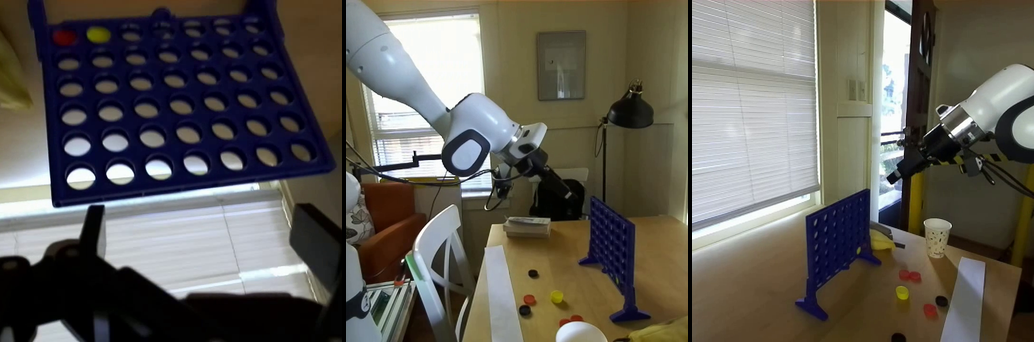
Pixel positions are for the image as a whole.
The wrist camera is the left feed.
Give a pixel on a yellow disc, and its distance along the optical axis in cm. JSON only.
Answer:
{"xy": [98, 34], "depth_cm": 36.4}

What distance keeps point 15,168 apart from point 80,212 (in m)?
0.197

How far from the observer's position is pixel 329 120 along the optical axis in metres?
0.811

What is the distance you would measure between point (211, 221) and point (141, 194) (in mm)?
617

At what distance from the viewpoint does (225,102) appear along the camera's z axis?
1.161ft

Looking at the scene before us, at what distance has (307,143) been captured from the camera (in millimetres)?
344

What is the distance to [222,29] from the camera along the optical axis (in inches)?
15.90

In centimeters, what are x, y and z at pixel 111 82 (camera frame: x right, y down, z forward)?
(-6.0, -8.9, 34.6)

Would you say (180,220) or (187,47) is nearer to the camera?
(187,47)

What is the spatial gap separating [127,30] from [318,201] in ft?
2.525

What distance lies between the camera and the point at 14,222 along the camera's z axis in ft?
2.520

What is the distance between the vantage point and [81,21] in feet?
1.202

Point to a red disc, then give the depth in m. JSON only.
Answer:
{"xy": [65, 36], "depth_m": 0.355}

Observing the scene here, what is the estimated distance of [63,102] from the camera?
1.049ft

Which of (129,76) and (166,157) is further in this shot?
(129,76)

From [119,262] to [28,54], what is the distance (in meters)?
0.509

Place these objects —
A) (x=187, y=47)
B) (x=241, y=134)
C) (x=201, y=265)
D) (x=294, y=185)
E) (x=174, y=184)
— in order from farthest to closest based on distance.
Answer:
(x=294, y=185) > (x=201, y=265) > (x=187, y=47) > (x=241, y=134) > (x=174, y=184)

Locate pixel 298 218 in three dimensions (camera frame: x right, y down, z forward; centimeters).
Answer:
(5.5, 2.1, 15.9)

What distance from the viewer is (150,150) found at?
12.24 inches
